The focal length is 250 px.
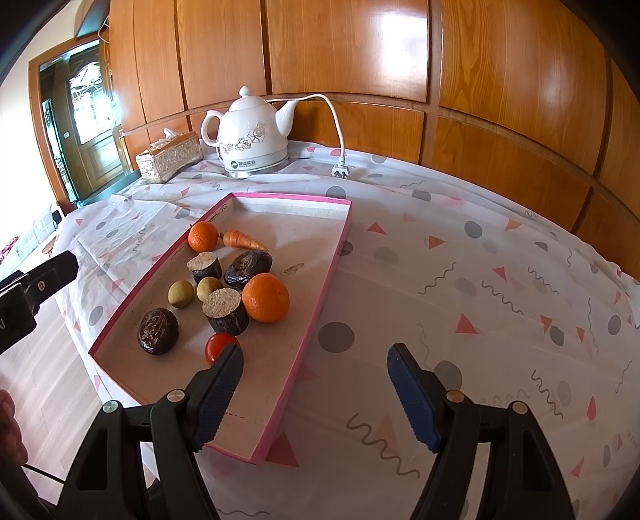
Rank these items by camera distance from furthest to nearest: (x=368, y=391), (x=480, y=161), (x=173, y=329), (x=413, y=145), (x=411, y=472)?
1. (x=413, y=145)
2. (x=480, y=161)
3. (x=173, y=329)
4. (x=368, y=391)
5. (x=411, y=472)

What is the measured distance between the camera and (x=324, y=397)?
0.17 meters

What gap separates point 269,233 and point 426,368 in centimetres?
23.9

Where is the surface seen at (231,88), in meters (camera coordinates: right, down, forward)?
(-0.231, -0.530, 0.504)

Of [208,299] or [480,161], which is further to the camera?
[480,161]

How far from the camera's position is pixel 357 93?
15.61 inches

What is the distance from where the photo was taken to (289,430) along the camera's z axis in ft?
0.49

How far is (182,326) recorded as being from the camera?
20.9 centimetres

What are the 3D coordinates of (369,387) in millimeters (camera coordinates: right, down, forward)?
(41, 83, 172)

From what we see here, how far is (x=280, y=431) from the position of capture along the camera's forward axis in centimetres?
14.9

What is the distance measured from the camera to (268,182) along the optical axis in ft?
1.39

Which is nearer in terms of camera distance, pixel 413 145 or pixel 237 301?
pixel 237 301

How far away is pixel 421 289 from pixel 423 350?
2.93 inches

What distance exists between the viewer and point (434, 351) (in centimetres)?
19.2

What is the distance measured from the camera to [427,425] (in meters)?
0.06

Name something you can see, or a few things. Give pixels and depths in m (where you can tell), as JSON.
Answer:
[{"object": "red tomato", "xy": [218, 346]}, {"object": "pink-rimmed tray", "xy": [320, 280]}, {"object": "carrot", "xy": [242, 239], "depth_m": 0.279}]

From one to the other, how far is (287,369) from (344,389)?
0.05 meters

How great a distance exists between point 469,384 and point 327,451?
130mm
